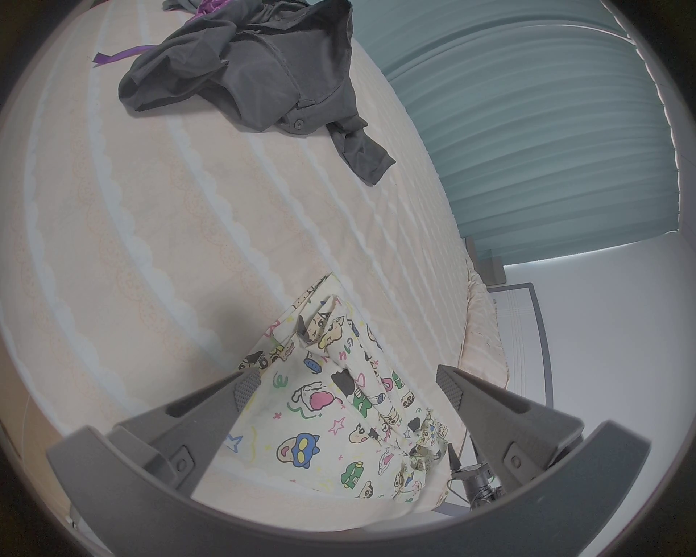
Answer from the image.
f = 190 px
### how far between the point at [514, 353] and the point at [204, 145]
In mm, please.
It comes to 1436 mm.

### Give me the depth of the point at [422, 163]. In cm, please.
73 cm.

